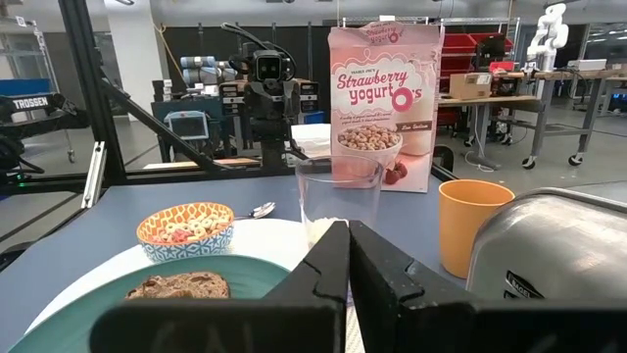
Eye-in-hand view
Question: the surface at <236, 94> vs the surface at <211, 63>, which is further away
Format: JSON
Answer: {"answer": "surface at <211, 63>"}

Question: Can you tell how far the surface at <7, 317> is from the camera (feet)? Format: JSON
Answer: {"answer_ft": 1.1}

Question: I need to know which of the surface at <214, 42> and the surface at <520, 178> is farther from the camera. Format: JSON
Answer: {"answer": "surface at <214, 42>"}

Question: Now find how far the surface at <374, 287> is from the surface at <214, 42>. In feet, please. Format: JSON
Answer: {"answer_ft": 16.8}

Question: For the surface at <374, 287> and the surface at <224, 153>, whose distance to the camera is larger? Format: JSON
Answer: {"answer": "surface at <224, 153>"}

